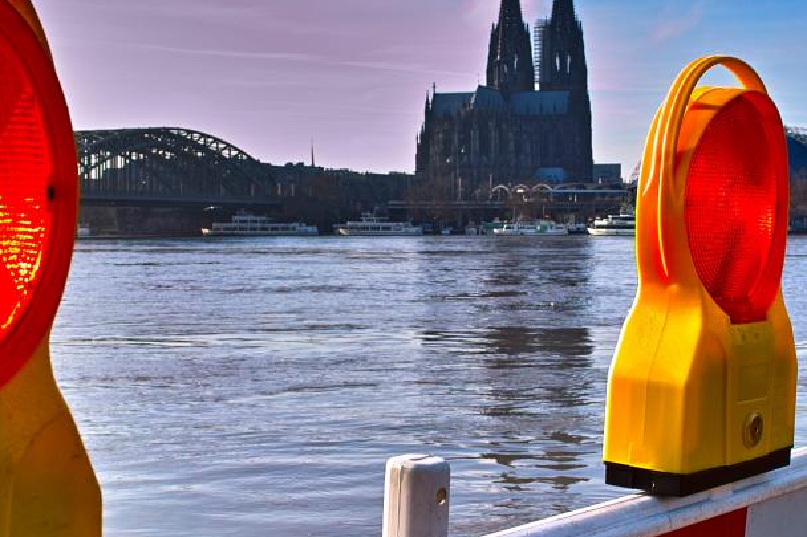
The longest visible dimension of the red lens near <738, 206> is 0.18m.
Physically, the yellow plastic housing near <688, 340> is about 0.34m in length.
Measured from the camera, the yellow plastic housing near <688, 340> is 1.85m away.
